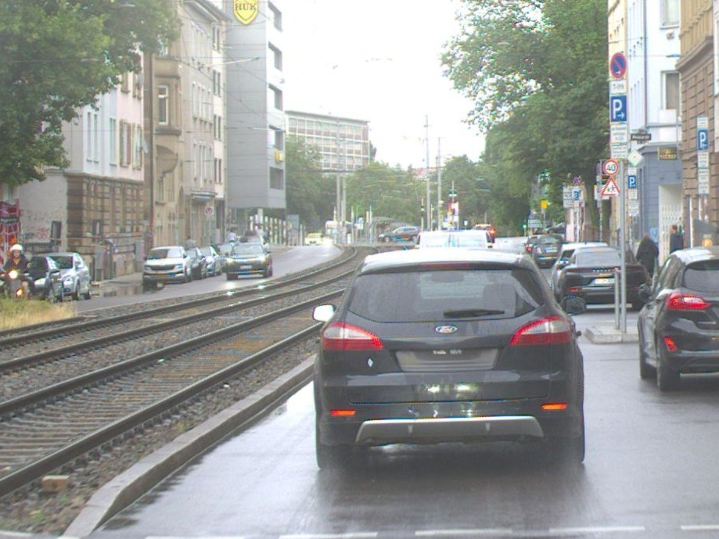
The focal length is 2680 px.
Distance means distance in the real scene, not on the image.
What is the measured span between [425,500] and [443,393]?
68cm

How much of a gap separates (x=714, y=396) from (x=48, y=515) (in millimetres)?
11345

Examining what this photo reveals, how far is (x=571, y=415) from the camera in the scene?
16666 millimetres

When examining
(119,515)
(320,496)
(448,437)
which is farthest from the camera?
(448,437)

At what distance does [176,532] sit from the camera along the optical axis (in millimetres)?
13923

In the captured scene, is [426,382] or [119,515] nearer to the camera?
[119,515]

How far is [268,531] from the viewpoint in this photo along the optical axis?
14241 millimetres

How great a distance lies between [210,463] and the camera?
17.1 m

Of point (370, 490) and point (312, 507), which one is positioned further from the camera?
point (370, 490)

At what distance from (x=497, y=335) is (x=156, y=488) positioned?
7.65 feet

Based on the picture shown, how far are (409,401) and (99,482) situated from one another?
201cm

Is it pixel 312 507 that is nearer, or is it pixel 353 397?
pixel 312 507

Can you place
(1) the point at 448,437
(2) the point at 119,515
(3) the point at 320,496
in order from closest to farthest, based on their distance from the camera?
(2) the point at 119,515 < (3) the point at 320,496 < (1) the point at 448,437

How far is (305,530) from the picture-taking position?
46.0 ft

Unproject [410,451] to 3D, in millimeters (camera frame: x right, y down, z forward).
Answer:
(319, 1142, 16877)

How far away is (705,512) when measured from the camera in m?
14.6

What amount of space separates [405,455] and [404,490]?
0.93 ft

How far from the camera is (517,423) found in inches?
658

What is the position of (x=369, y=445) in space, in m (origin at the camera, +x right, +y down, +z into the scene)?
(0.07, 1.10, 16.81)

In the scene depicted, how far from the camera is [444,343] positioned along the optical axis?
16.7 m

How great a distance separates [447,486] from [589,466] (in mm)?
1169

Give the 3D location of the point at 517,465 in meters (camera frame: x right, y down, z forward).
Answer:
(1.02, 1.26, 17.24)

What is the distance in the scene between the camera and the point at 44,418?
82.6 ft
